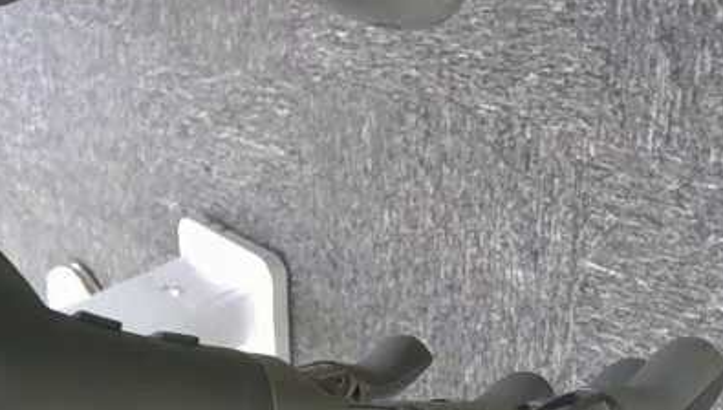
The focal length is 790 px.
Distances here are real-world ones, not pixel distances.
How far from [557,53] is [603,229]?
14.2 cm

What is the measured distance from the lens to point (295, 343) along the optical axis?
3.304 feet

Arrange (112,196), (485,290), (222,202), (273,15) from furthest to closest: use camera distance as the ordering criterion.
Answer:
(112,196)
(222,202)
(273,15)
(485,290)

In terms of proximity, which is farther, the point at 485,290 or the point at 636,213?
the point at 485,290

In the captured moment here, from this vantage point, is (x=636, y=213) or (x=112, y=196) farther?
(x=112, y=196)

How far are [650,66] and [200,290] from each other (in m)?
0.674

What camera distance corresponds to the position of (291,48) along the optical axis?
0.900 metres

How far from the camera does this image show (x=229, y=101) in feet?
3.362

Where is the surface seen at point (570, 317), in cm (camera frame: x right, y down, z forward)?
(17.6, 9.4, 64.4)

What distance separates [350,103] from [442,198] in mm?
155

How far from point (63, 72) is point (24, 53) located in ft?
0.567

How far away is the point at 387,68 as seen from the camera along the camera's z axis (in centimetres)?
77.9

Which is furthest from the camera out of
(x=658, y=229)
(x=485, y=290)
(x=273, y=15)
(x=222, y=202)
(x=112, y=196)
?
(x=112, y=196)

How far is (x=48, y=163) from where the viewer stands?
1591mm

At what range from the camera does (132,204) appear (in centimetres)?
131.7

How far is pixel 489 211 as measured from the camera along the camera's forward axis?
69.9 cm

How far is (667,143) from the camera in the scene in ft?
1.793

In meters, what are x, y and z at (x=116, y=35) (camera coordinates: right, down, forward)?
(-0.346, -0.241, 1.254)

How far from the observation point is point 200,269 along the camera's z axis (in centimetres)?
110.5

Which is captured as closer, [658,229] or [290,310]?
[658,229]

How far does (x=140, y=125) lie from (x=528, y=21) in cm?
76.1

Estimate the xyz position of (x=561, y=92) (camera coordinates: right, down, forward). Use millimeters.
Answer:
(158, -89, 617)

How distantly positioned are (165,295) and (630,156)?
2.155ft
